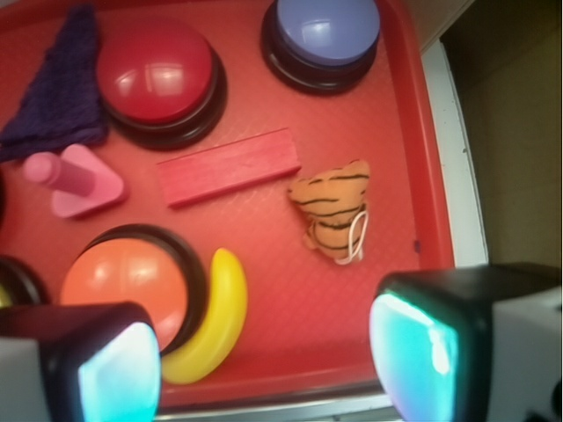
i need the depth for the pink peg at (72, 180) 16.0 cm.
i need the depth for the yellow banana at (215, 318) 17.3 cm.
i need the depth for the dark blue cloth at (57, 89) 18.3 cm.
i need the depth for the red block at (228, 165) 18.8 cm.
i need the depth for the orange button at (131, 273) 15.8 cm.
